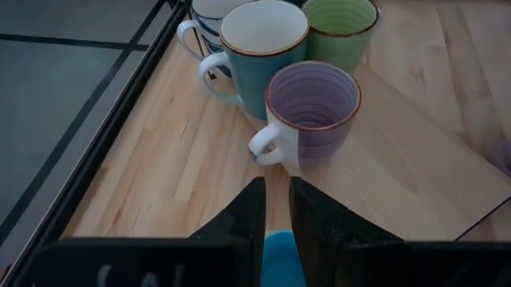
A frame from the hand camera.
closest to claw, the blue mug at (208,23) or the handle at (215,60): The handle
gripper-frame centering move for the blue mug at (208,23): 6.9 cm to the left; 8.8 cm up
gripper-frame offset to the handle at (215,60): 5.5 cm to the left; 4.7 cm up; 19.7 cm forward
